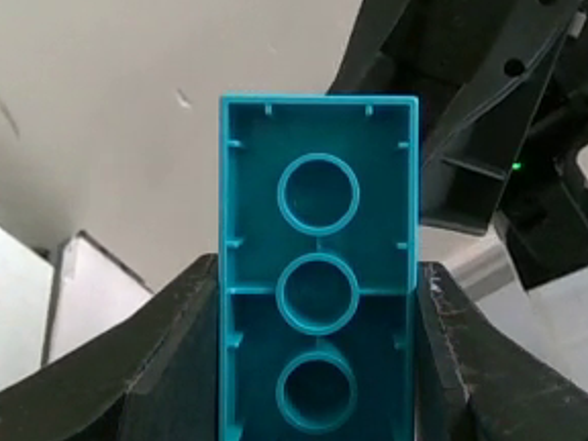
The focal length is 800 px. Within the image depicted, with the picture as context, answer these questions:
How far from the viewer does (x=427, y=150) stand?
25.2 centimetres

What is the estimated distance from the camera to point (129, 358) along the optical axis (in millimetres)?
97

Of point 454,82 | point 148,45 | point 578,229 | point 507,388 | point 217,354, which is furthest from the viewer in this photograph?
point 148,45

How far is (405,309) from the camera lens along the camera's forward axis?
0.131m

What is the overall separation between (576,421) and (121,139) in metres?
0.703

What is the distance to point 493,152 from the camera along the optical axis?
0.980 feet

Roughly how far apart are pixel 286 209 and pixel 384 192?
0.017m

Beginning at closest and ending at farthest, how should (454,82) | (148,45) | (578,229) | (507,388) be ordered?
(507,388) < (454,82) < (578,229) < (148,45)

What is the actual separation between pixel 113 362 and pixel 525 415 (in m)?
0.047

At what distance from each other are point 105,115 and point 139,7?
0.110 meters

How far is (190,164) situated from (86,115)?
4.19 inches

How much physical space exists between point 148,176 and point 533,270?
44.2 centimetres

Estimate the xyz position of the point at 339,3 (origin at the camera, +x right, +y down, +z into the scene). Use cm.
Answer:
(4.0, -18.9, 68.7)

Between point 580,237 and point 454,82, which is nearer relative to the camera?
point 454,82

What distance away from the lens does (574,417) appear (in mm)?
75

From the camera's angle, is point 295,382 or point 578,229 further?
point 578,229

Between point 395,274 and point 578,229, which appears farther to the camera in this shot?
point 578,229

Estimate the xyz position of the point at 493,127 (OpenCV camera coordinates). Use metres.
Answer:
(0.075, -0.035, 0.295)

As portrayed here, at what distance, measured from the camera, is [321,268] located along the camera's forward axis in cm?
13.3

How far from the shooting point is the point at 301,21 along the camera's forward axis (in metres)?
0.693

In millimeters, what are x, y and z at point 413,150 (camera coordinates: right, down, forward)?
(20, -11, 129)

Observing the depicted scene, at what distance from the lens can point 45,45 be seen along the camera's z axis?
67.9 cm

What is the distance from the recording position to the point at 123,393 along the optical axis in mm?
86
